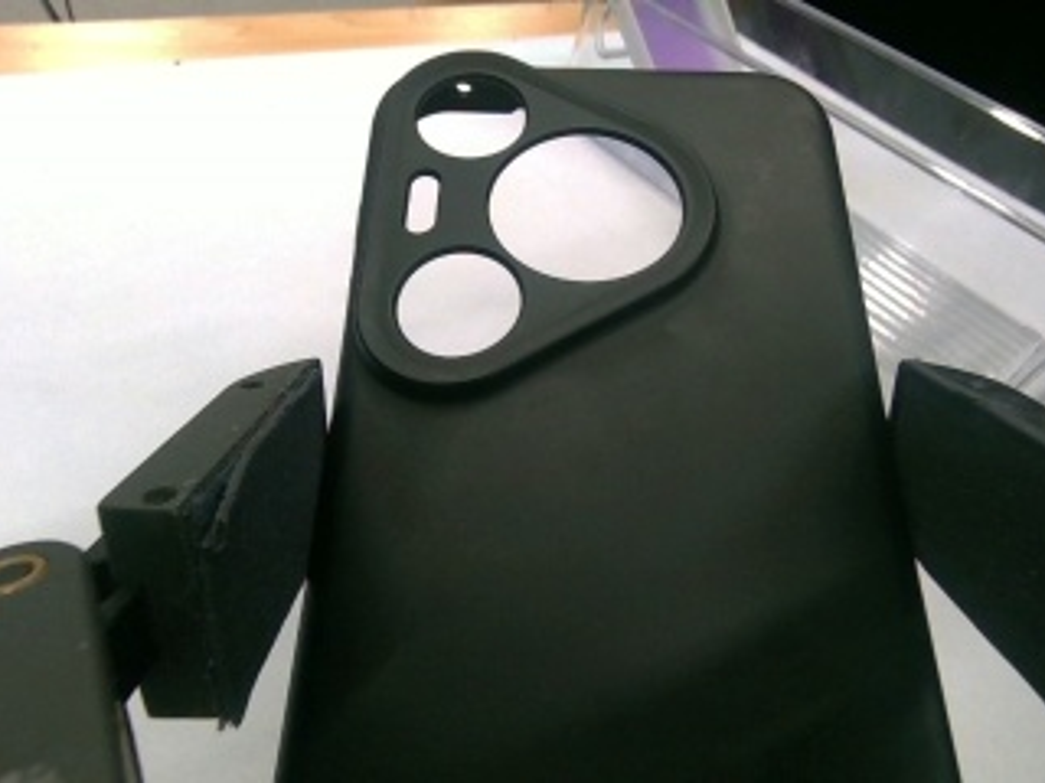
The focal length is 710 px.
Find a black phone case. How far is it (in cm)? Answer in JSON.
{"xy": [615, 598], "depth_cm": 7.5}
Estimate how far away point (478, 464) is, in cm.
8.2
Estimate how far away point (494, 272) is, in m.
0.273
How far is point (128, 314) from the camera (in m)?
0.220
